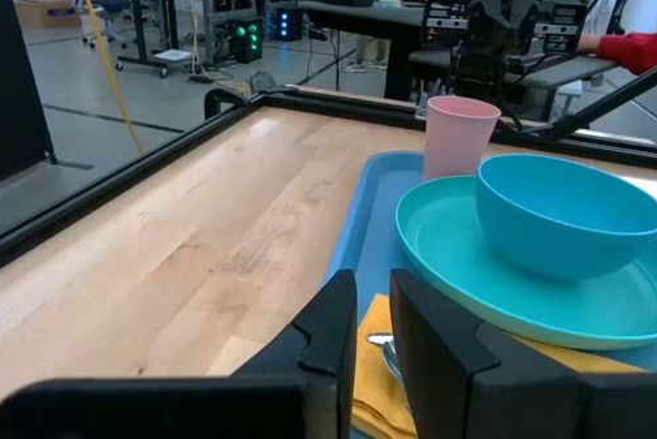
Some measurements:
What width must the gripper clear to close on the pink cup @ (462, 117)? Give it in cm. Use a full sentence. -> The real-world width of the pink cup @ (462, 117) is close to 6.9 cm.
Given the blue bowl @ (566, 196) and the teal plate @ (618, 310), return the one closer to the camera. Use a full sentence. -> Of the teal plate @ (618, 310) and the blue bowl @ (566, 196), the one nearer the lens is the teal plate.
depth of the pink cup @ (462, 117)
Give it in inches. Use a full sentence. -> From the viewpoint of this photo, the pink cup @ (462, 117) is 17.7 in away.
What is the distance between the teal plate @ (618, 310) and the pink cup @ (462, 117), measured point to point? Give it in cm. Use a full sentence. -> The vector from the teal plate @ (618, 310) to the pink cup @ (462, 117) has a length of 23.0 cm.
